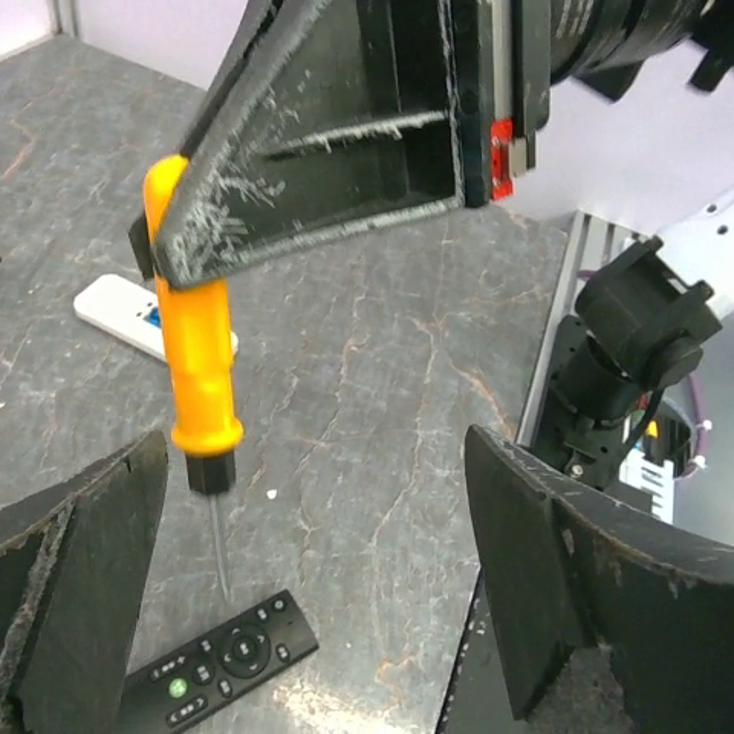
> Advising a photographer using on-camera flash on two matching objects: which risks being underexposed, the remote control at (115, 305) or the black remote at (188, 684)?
The remote control
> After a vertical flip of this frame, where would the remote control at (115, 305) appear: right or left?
Left
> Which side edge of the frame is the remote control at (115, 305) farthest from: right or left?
Right
